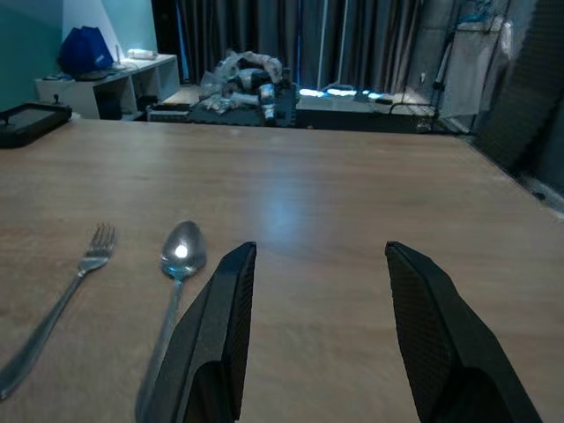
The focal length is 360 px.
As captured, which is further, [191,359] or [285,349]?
[285,349]

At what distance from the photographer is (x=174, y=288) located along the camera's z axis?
0.977 feet

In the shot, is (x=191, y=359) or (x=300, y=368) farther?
(x=300, y=368)

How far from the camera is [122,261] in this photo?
0.324 metres

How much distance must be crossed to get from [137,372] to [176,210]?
0.663ft

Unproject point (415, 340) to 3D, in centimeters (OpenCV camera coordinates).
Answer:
(3.2, 3.2, 8.4)

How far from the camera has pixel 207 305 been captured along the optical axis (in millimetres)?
77

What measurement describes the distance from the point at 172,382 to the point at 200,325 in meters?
0.012

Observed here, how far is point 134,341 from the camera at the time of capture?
250 millimetres

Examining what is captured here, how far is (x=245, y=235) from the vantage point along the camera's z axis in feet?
1.188

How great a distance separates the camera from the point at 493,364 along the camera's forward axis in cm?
6.5

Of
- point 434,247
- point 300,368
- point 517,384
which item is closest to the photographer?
point 517,384

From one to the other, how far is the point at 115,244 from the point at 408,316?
32.0 cm

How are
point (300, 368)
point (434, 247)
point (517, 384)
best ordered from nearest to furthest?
point (517, 384) < point (300, 368) < point (434, 247)

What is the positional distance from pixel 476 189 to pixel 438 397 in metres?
0.480

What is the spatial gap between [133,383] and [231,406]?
18.5cm

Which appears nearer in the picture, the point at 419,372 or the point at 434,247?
the point at 419,372

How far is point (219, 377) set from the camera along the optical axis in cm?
6.6

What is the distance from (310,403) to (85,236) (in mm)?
269

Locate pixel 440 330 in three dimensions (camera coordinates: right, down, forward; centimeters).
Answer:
(3.2, 2.6, 7.2)

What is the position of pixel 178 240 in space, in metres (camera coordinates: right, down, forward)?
(-0.097, 0.033, 0.337)

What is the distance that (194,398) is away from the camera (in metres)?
0.062

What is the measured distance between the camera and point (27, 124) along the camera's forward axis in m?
0.587
